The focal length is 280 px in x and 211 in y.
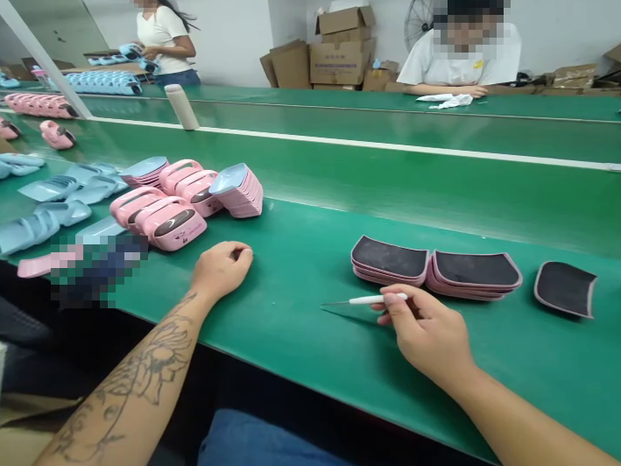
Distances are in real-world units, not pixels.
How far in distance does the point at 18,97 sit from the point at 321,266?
1878mm

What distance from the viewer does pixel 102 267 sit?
48.7cm

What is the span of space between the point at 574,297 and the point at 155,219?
27.15 inches

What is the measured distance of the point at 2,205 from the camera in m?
0.660

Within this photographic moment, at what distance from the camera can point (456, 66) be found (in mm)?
1062

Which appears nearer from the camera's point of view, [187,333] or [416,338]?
[416,338]

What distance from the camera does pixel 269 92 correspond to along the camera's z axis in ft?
5.428

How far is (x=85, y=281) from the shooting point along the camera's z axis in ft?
1.586

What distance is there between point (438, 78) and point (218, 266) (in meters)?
1.343

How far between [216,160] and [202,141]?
0.122 meters

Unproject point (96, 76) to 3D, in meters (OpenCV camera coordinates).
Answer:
(-1.290, -1.238, 1.421)

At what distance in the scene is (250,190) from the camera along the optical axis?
53.9cm

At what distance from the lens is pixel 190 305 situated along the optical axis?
0.399 m

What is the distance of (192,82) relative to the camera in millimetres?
1700

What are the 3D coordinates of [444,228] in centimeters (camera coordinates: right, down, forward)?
(26.6, -1.5, 57.5)

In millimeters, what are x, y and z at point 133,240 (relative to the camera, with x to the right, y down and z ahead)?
(-334, 18, 501)

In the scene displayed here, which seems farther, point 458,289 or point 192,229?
point 192,229

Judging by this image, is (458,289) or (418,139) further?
(418,139)

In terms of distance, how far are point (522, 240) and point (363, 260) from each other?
1.060ft

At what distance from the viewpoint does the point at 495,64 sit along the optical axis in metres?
1.051

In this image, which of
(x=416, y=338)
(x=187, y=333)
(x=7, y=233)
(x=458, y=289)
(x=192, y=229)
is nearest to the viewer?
(x=416, y=338)

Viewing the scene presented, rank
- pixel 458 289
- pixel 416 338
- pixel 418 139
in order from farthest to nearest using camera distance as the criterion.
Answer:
pixel 418 139 → pixel 458 289 → pixel 416 338

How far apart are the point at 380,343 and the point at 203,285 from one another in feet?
0.883
